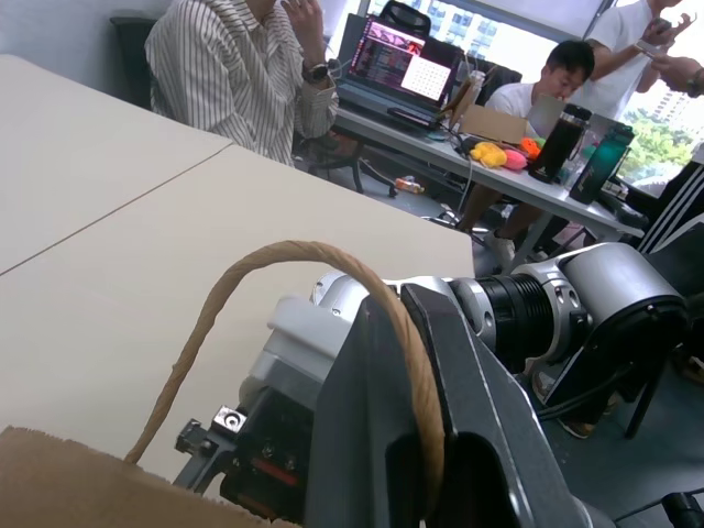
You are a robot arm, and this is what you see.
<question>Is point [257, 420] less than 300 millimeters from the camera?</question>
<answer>yes</answer>
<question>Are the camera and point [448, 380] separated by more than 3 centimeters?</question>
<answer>yes</answer>
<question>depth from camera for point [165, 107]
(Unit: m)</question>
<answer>~1.013 meters</answer>
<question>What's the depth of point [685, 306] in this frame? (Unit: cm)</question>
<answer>~27.1 centimeters</answer>
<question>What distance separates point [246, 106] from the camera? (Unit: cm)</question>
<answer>~104.9 centimeters</answer>
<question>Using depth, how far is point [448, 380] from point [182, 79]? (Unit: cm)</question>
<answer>~103.7 centimeters</answer>
